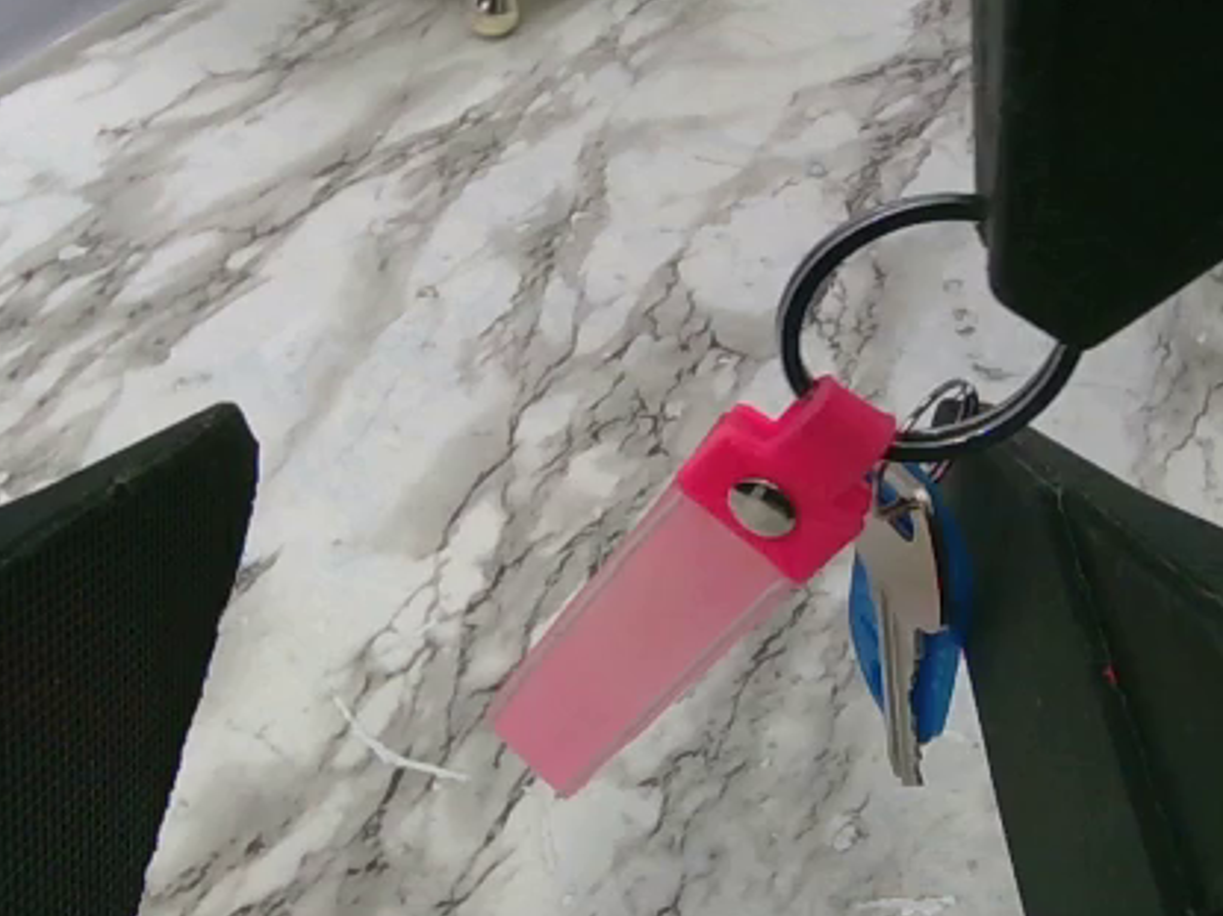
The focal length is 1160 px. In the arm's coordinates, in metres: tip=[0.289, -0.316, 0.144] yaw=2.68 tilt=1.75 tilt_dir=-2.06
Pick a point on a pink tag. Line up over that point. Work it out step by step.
Pink tag: at (691, 578)
Where the gripper would land: (712, 870)
Error right in the picture ~ 0.011 m
Error up in the picture ~ -0.017 m (measured in the arm's xy plane; from this camera angle, the point appears above the landing spot)
Picture right, in the arm's axes = (cos(yaw), sin(yaw)) = (cos(2.68), sin(2.68)) = (-0.895, 0.445)
Picture up, in the arm's axes = (-sin(yaw), cos(yaw)) = (-0.445, -0.895)
Move = error right * picture right + error up * picture up = 0.011 * (-0.895, 0.445) + (-0.017) * (-0.445, -0.895) = (-0.002, 0.020) m
Goal = tip + move = (0.289, -0.316) + (-0.002, 0.020) = (0.287, -0.296) m
Distance to move = sqrt((-0.002)**2 + 0.020**2) = 0.02010 m
Already lined up (within 0.02 m)? 0.02010 >= 0.02, so no
